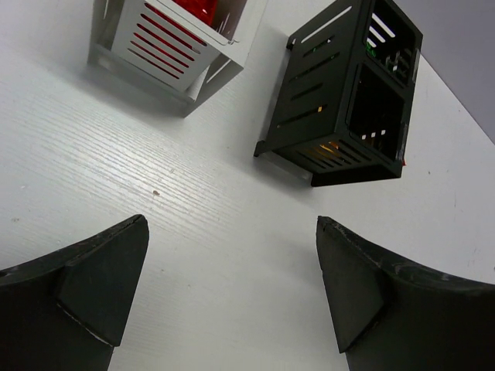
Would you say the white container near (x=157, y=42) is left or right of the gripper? Left
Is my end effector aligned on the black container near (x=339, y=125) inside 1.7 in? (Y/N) N
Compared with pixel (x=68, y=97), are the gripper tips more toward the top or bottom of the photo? Bottom
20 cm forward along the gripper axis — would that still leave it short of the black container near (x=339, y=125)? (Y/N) N
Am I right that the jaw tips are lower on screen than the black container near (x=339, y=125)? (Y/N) Y
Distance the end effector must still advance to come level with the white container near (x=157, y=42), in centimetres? 16.2 cm
